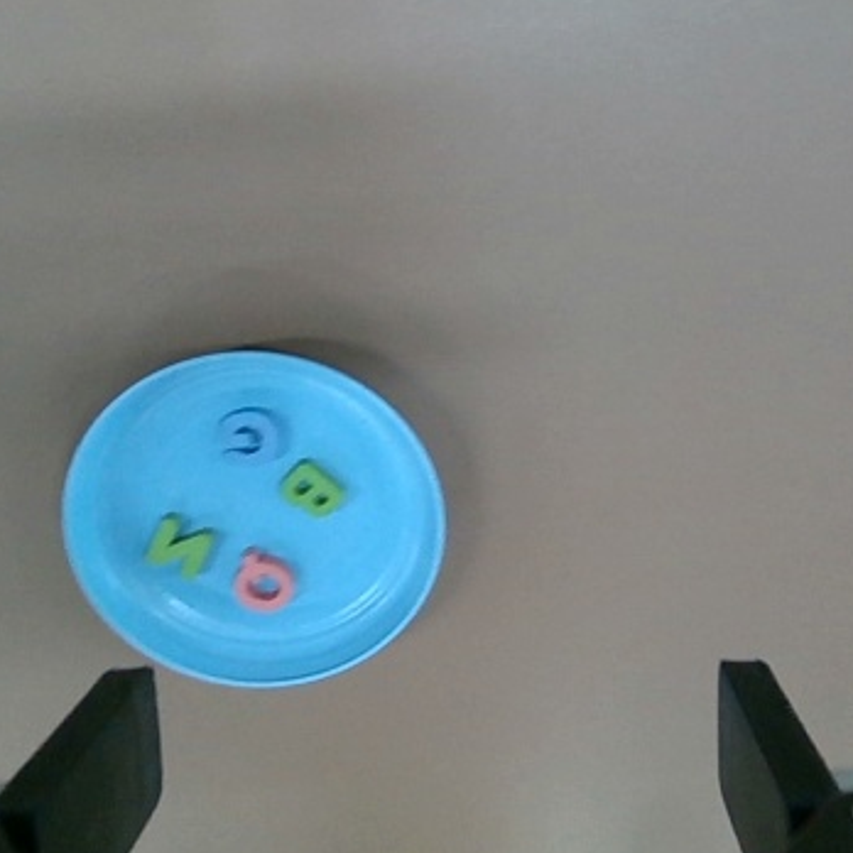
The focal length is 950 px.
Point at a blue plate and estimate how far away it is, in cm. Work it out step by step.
Location: (253, 501)
Opposite edges: (64, 518), (444, 518)
Size in the image = 444 - 64 = 380 px
True size: about 19.9 cm
Distance = focal length * true size / size in the image = 950 * 19.9 / 380 = 49.8 cm
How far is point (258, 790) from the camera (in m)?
0.58
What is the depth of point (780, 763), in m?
0.12
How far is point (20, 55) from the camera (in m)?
0.45
